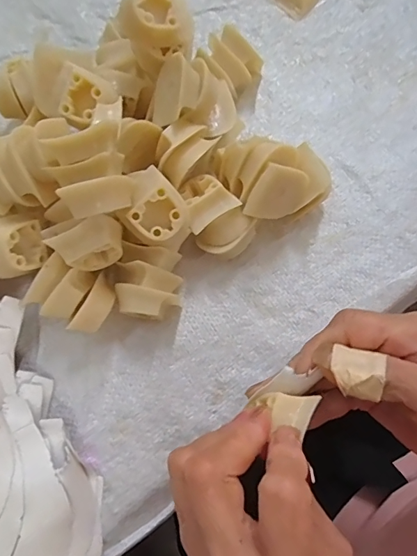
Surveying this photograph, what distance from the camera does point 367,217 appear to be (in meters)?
0.327

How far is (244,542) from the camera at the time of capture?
0.160 m

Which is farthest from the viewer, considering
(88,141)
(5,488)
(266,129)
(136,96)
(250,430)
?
(266,129)

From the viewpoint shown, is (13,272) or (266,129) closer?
(13,272)

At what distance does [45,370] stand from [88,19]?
0.314m

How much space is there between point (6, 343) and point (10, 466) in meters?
0.075

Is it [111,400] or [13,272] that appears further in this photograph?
[111,400]

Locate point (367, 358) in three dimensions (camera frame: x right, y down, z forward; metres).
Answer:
(0.074, 0.038, 0.194)

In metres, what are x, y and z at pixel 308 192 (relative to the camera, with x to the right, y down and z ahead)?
(0.070, -0.060, 0.292)

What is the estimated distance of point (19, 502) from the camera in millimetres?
245

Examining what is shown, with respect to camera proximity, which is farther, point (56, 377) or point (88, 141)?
point (56, 377)

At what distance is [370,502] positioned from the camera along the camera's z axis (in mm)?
322

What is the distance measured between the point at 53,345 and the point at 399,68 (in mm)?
371

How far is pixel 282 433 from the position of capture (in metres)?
0.187

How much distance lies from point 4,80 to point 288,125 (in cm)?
22.4

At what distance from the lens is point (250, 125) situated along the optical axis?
1.164ft

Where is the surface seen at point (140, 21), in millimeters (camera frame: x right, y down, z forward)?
(-45, -169, 273)

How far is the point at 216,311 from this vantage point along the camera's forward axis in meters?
0.306

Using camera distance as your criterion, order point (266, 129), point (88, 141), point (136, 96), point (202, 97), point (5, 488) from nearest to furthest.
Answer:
point (88, 141) < point (5, 488) < point (202, 97) < point (136, 96) < point (266, 129)

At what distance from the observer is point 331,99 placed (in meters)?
0.358

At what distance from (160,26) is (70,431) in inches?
10.94

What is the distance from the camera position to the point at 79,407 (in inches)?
11.20

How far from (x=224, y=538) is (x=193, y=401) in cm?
13.1
